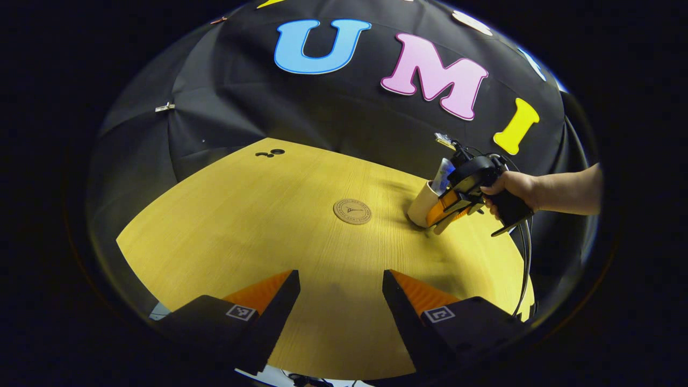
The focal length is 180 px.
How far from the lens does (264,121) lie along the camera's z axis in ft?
1.867

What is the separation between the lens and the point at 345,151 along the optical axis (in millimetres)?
652

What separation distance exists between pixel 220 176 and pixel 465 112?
2.671ft

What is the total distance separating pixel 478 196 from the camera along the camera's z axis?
0.267 metres

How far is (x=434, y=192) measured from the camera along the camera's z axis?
334 mm

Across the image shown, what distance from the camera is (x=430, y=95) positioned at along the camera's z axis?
42.1 centimetres

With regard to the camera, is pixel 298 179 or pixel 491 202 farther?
pixel 298 179

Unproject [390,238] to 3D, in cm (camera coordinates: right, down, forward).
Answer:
(9.5, 9.3, 33.1)

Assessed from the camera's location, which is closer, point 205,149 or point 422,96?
point 422,96

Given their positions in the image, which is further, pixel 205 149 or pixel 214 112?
pixel 205 149

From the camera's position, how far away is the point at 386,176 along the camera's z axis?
588mm

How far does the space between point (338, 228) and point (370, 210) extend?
105mm

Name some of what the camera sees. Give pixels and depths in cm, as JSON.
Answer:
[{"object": "coaster", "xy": [352, 210], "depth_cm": 38.3}, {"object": "cup", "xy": [422, 204], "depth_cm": 36.2}, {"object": "desk", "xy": [242, 226], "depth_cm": 26.9}]

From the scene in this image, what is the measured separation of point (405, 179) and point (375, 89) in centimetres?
38.0

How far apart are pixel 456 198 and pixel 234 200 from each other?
44.1 cm

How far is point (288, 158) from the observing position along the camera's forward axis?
0.538 meters

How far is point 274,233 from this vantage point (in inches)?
10.95

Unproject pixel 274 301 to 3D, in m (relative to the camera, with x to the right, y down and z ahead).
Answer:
(-0.047, 0.079, 0.090)
